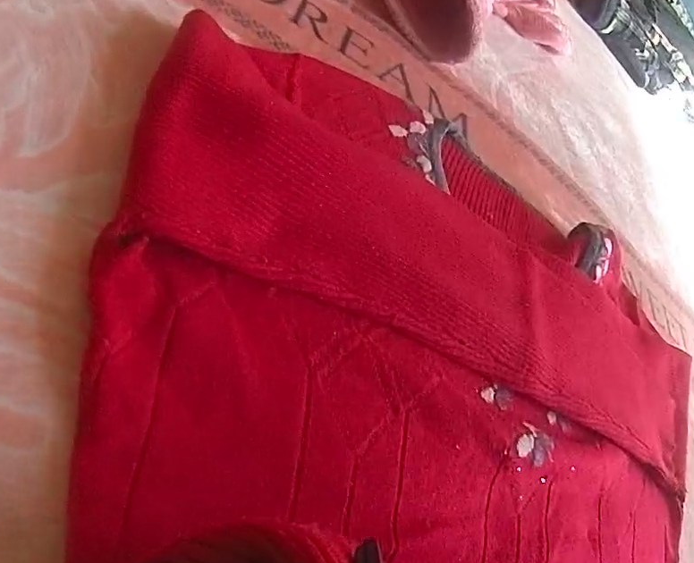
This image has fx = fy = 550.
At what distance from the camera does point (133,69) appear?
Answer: 25.3 cm.
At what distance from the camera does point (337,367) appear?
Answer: 22.8 cm.
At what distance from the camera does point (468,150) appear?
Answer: 39.1 cm.
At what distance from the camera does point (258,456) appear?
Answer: 18.8 cm.
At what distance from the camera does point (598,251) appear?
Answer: 39.6 cm.
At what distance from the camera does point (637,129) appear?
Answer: 83.3 cm.
